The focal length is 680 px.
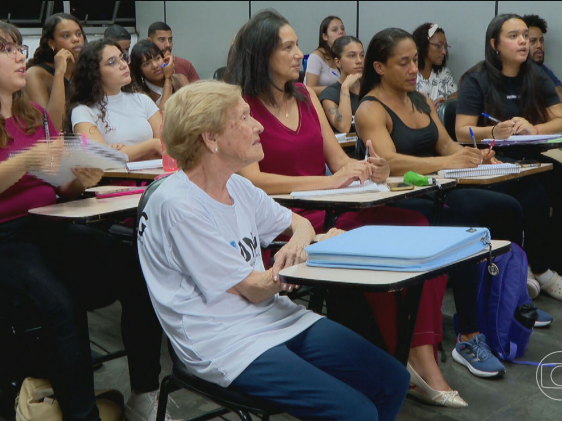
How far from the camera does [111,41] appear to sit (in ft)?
12.2

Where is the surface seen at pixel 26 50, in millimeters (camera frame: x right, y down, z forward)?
(-1053, -666, 2796)

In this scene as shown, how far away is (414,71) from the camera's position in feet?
10.0

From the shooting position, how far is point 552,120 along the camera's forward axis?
12.7 feet

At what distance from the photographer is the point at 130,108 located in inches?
146

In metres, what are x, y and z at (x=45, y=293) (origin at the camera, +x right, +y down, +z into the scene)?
(-0.74, 0.26, 2.14)

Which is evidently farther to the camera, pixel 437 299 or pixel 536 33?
pixel 536 33

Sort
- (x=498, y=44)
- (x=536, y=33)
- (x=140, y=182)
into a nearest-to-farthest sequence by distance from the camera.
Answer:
(x=140, y=182), (x=498, y=44), (x=536, y=33)

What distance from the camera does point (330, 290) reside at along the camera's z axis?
2.11m

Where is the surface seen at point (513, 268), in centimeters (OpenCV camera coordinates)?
(94, 23, 279)

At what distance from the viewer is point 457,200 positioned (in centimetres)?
300

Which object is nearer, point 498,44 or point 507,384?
point 507,384

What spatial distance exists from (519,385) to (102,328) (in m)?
1.88

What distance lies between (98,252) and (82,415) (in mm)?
568

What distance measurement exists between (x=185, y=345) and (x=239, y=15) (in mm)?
6864

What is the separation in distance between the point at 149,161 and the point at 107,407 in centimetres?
123

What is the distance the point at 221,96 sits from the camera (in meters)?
1.68

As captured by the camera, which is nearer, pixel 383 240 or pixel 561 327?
pixel 383 240

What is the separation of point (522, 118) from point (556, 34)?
194 centimetres

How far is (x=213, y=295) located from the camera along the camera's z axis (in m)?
1.56

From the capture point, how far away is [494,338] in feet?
9.20

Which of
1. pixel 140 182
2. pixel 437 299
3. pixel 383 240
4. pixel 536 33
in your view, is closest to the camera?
pixel 383 240

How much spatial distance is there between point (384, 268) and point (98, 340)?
201 cm
